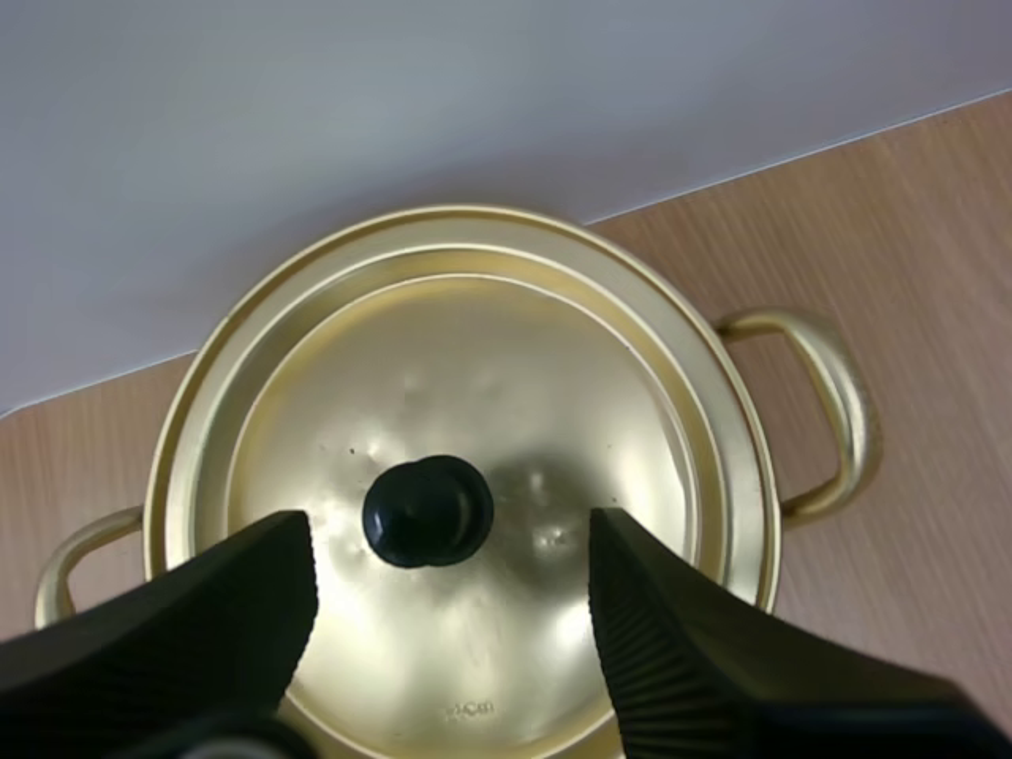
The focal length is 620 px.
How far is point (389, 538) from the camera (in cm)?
13.6
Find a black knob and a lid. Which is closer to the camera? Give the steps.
Black knob: pixel (427, 513), depth ≈ 13.7 cm
Lid: pixel (494, 339), depth ≈ 16.5 cm
Depths: 13.7 < 16.5
Answer: black knob
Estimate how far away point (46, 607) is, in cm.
16.1
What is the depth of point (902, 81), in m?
0.194
